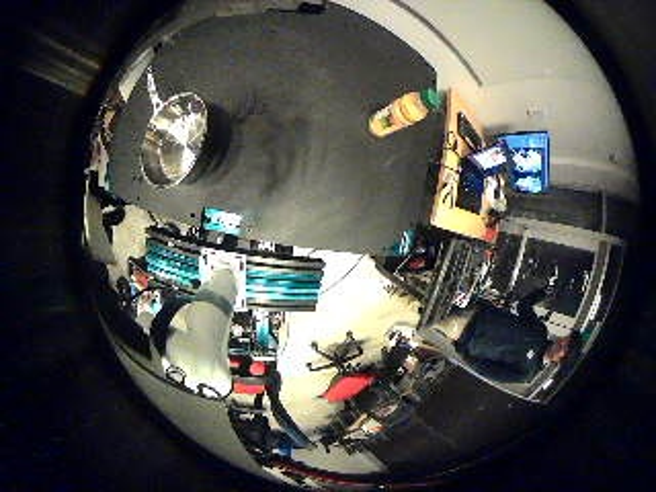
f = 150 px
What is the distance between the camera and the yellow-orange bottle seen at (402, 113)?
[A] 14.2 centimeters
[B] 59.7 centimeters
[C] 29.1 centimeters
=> C
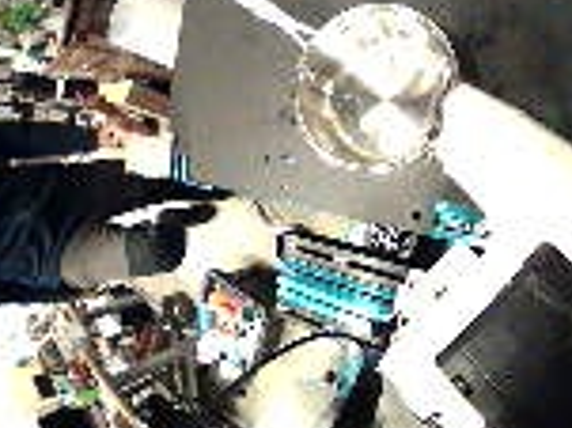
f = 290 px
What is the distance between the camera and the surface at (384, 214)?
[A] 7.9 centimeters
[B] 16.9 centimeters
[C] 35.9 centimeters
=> C
